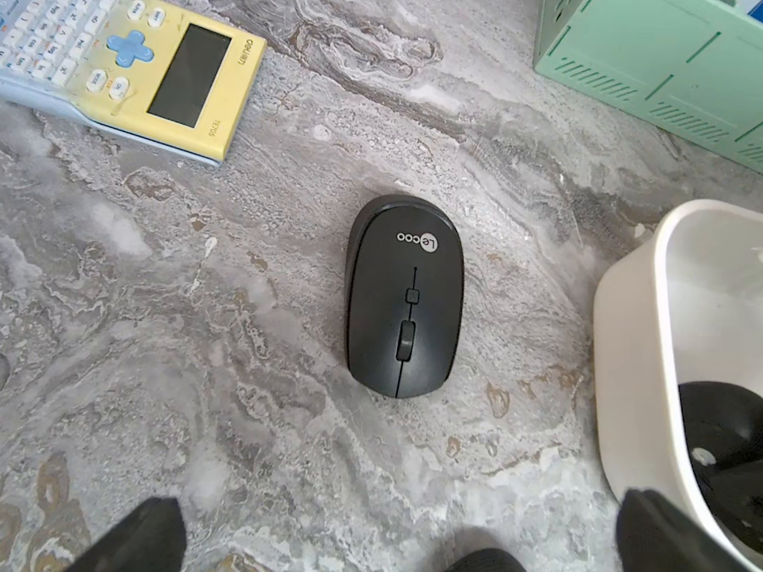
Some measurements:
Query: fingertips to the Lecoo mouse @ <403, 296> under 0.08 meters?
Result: No.
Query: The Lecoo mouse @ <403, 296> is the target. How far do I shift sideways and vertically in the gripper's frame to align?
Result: 0.001 meters right and 0.028 meters down.
